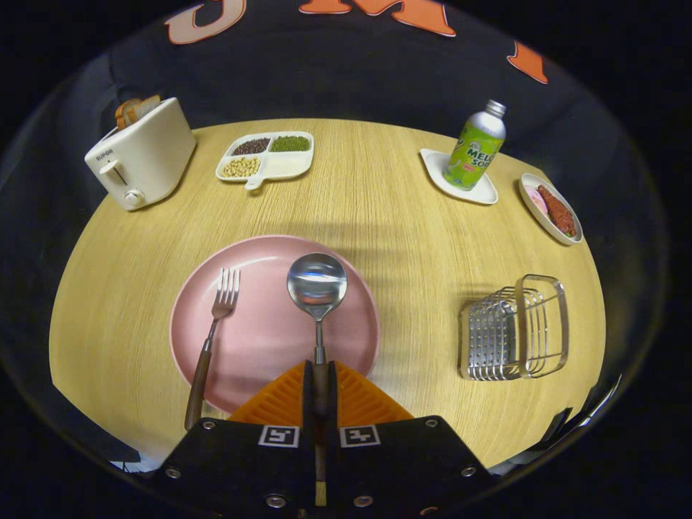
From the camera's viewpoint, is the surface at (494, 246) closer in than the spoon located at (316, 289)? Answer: no
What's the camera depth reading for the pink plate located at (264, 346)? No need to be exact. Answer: about 21 centimetres
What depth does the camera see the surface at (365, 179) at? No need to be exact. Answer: about 36 centimetres
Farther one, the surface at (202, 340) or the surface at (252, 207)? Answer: the surface at (252, 207)
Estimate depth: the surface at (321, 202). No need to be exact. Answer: about 32 centimetres
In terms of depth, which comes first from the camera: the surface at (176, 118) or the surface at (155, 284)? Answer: the surface at (155, 284)
